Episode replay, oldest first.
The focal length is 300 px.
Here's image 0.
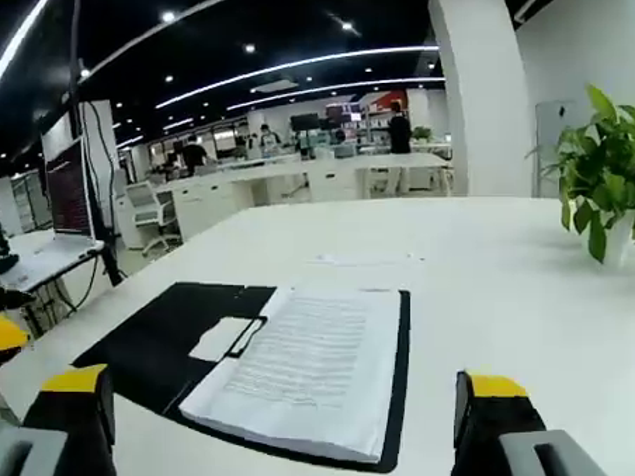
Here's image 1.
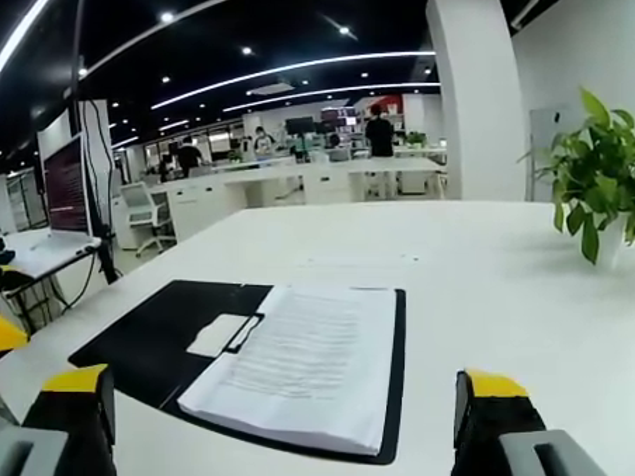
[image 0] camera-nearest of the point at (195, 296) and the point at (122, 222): point at (195, 296)
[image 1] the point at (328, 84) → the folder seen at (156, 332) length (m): 6.29
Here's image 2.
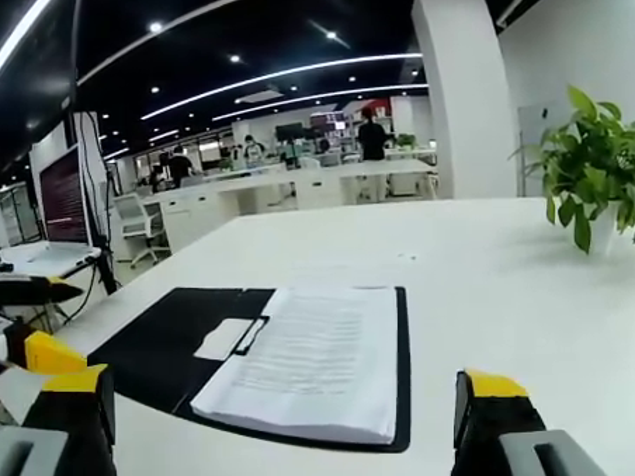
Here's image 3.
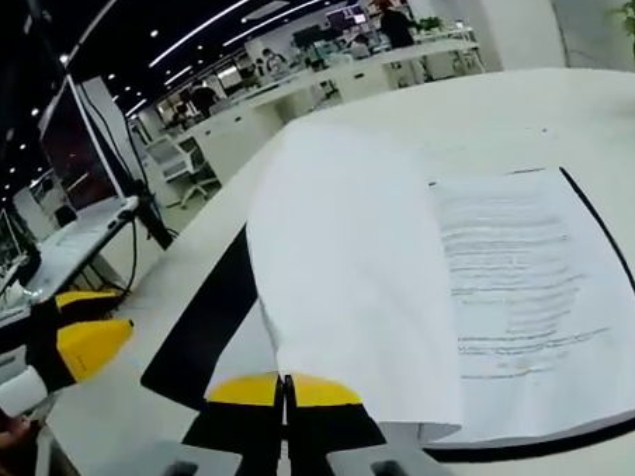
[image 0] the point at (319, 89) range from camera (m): 5.72
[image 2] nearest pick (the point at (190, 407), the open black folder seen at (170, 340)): point at (190, 407)
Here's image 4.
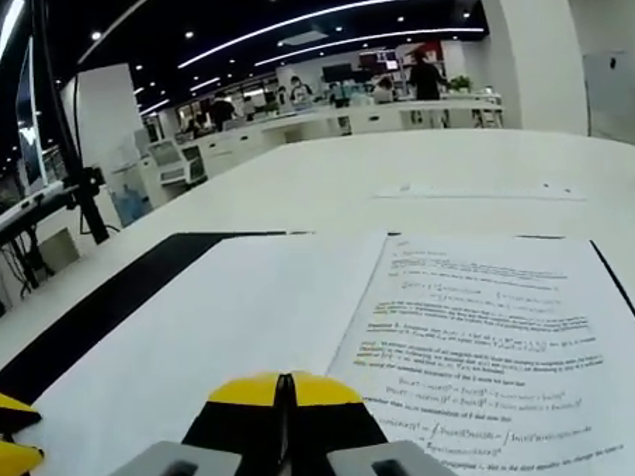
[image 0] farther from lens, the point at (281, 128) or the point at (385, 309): point at (281, 128)
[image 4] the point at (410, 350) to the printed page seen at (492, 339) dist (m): 0.04
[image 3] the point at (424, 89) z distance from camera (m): 0.81
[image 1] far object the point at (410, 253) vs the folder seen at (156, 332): point at (410, 253)
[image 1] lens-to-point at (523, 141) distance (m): 2.24
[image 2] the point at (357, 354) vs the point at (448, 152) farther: point at (448, 152)
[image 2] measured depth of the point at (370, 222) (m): 0.93
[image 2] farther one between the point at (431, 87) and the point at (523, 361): point at (431, 87)
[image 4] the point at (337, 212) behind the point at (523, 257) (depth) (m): 0.16
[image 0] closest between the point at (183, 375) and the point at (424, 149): point at (183, 375)
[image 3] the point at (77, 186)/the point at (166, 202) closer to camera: point at (77, 186)
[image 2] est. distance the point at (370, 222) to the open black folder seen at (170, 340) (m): 0.69
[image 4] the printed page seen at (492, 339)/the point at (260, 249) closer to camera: printed page seen at (492, 339)
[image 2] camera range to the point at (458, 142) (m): 2.45
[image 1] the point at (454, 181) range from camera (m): 2.76
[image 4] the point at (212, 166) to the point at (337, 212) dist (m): 2.60
